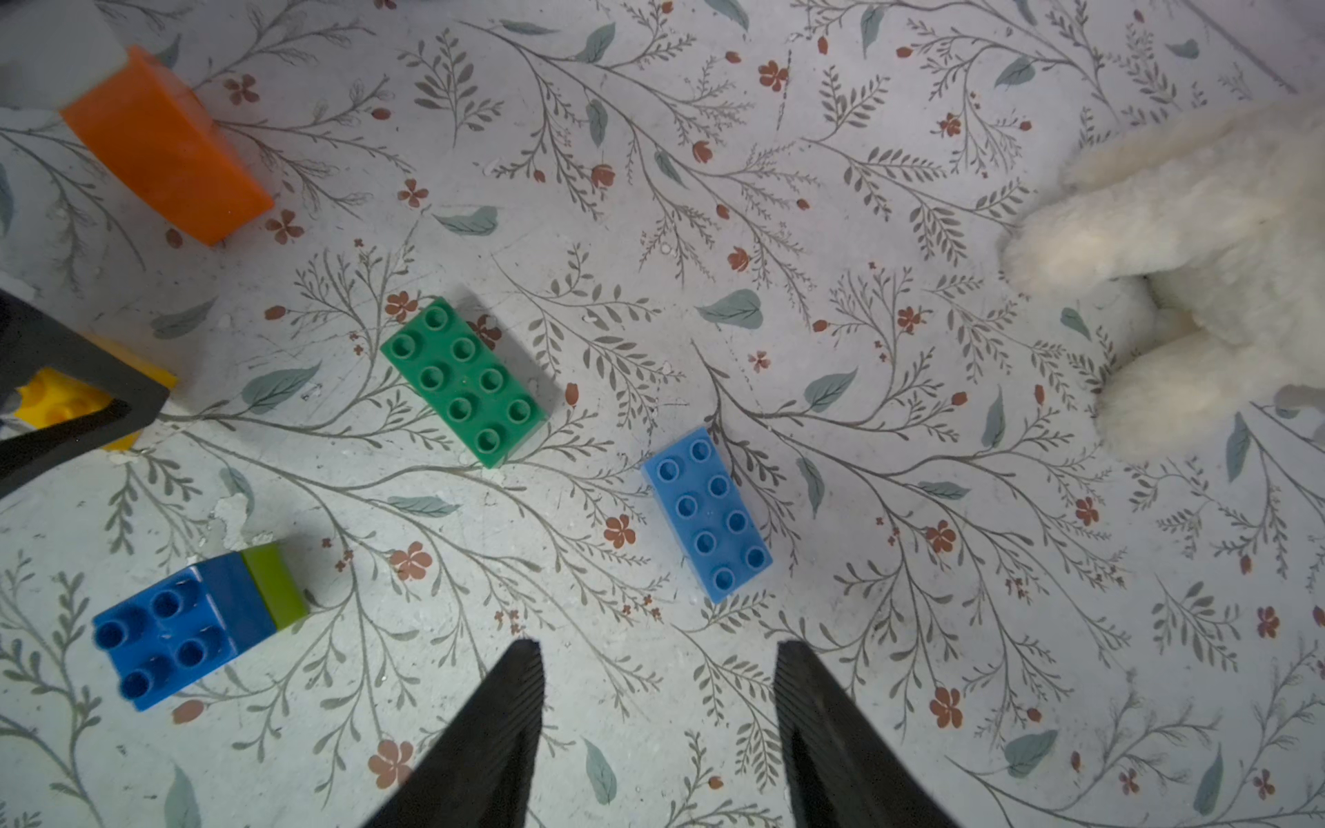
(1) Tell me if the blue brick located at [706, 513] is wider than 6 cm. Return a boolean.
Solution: false
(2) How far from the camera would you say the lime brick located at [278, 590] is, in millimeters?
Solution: Roughly 178 mm from the viewpoint.
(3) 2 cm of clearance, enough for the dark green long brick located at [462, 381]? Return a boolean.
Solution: false
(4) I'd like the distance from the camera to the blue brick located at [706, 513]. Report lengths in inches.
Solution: Roughly 7.9 in.
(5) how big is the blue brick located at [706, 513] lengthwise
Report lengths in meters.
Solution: About 0.064 m.
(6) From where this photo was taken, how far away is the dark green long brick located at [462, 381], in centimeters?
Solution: The depth is 19.0 cm.
